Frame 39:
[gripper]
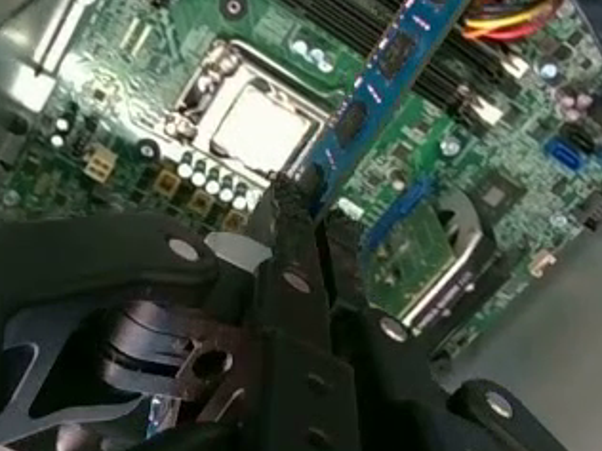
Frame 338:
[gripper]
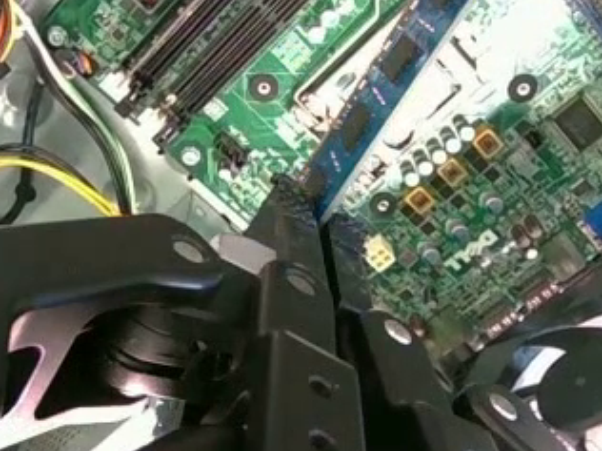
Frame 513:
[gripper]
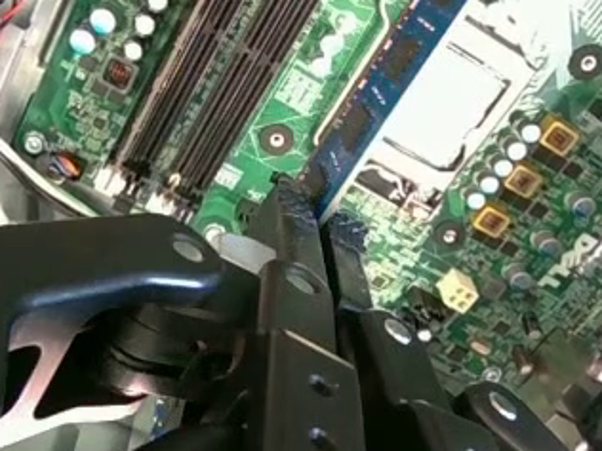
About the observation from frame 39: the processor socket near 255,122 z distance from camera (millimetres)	334
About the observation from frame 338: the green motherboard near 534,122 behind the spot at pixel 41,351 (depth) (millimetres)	234
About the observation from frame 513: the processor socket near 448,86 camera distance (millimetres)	255
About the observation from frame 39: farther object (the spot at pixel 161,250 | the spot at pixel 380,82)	spot at pixel 380,82
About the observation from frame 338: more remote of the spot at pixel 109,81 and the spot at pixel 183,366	spot at pixel 109,81
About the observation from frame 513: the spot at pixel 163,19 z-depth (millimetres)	240
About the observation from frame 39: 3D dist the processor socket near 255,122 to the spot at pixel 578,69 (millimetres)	138
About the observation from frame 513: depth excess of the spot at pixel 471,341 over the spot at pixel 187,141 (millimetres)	49
